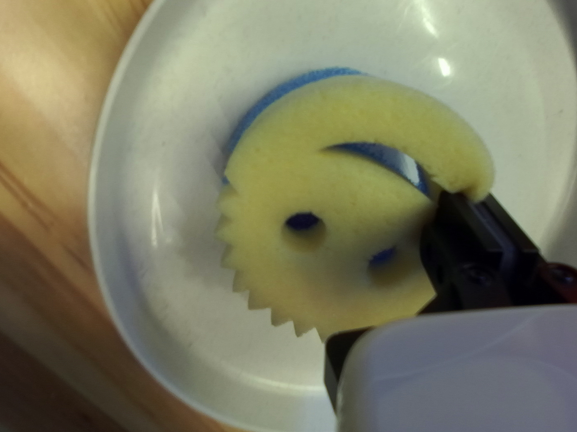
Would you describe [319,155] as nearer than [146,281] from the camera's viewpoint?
Yes

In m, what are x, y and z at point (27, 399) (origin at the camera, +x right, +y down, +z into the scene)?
(-0.118, 0.083, 0.192)

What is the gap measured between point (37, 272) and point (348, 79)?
0.464 feet

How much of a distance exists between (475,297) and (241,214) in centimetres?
7.6

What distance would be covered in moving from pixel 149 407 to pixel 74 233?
3.95 inches

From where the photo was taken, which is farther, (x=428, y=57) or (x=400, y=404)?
(x=428, y=57)

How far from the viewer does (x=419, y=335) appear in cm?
7.4

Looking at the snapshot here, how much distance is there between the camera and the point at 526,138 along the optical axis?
210 millimetres

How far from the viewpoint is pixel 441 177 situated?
0.455 feet

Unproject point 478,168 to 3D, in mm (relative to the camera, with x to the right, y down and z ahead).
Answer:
(61, -15, 136)

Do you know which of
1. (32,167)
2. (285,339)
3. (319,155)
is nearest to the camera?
(319,155)

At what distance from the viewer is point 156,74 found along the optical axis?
15.1cm

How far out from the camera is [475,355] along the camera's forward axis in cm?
7.0

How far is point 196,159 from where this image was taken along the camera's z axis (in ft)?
0.56

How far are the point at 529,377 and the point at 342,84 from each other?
9.2cm

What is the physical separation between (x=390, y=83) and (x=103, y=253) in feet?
0.37

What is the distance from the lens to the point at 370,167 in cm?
13.8

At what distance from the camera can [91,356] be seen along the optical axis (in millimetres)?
193

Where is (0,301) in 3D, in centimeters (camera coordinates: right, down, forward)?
(-11.5, 3.4, 17.2)

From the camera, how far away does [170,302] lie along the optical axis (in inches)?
7.40

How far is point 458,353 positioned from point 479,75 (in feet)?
0.52

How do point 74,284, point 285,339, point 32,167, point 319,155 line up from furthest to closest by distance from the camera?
1. point 285,339
2. point 74,284
3. point 32,167
4. point 319,155

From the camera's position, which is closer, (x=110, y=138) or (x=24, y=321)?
(x=110, y=138)
